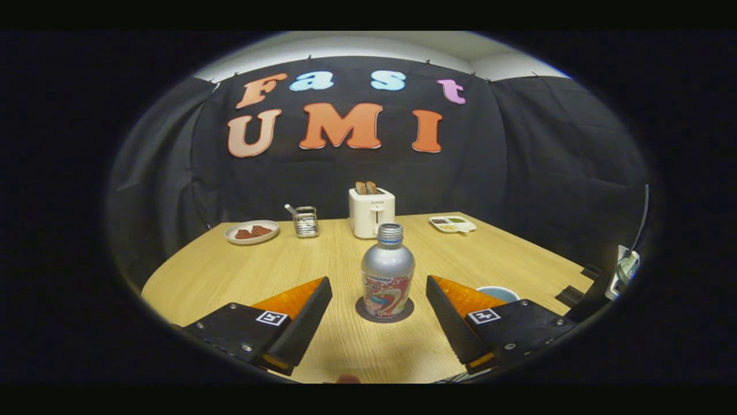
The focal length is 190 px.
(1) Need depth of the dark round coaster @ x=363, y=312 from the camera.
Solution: ~25.1 cm
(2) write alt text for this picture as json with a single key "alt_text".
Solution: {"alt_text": "fisheye view of a gripper reaching toward a bottle on a table, with a toaster and dishes behind it and colourful letters on a black curtain"}
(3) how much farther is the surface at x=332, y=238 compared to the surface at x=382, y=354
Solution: ~36.9 cm
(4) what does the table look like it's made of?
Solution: light wood
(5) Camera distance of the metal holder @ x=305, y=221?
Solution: ~51.7 cm
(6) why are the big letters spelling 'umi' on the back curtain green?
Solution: they aren't green, the 'umi' letters are orange.
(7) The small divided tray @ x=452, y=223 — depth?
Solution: ~64.7 cm
